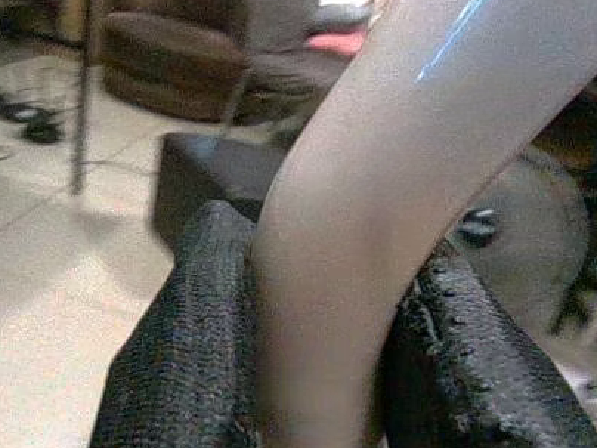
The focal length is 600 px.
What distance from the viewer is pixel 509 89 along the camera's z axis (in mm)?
67

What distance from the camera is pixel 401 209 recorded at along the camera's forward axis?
69 mm

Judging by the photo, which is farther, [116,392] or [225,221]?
[225,221]

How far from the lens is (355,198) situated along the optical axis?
69mm

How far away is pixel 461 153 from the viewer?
6.8 centimetres

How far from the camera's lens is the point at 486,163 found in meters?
0.070

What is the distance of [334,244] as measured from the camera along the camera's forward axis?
0.070 m

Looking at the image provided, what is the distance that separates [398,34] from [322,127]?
1.4 centimetres

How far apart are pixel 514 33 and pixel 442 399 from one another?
0.130 feet

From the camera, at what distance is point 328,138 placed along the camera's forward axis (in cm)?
7.2

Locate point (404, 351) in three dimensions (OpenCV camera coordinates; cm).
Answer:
(1.2, 1.5, 7.2)

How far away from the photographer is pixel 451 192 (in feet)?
0.229

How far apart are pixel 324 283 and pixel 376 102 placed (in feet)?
0.072

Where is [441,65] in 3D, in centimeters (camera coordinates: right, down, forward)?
(1.6, -1.8, 6.7)

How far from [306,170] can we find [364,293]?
0.016 metres

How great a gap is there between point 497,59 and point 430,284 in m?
0.028

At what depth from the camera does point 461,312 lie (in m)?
0.070

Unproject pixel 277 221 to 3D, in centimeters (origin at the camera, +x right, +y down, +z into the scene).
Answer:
(-0.3, 0.0, 7.6)
